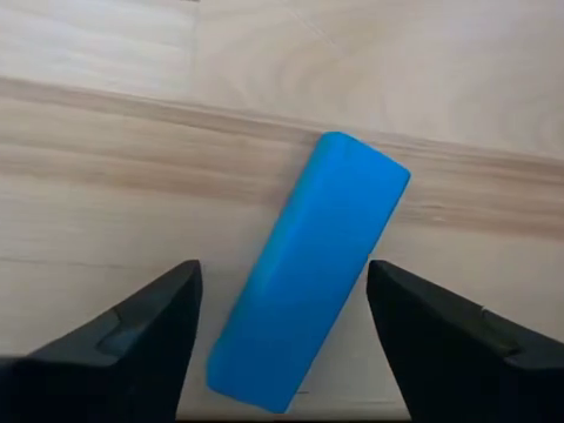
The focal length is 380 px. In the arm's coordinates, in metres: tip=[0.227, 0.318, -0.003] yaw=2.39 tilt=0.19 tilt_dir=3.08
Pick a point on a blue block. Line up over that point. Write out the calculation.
Blue block: at (308, 276)
Going straight down, the gripper lands at: (294, 278)
Offset right in the picture ≈ 0.002 m
Offset up in the picture ≈ 0.003 m
Picture right, in the arm's axes = (cos(yaw), sin(yaw)) = (cos(2.39), sin(2.39)) = (-0.731, 0.683)
Picture up, in the arm's axes = (-sin(yaw), cos(yaw)) = (-0.683, -0.731)
Move = offset right × picture right + offset up × picture up = 0.002 × (-0.731, 0.683) + 0.003 × (-0.683, -0.731) = (-0.004, -0.001) m
New position = tip + move = (0.227, 0.318) + (-0.004, -0.001) = (0.223, 0.317) m
Length of the move = √((-0.004)² + (-0.001)²) = 0.004 m
Lined up to begin with (within 0.02 m)? 0.004 < 0.02, so yes
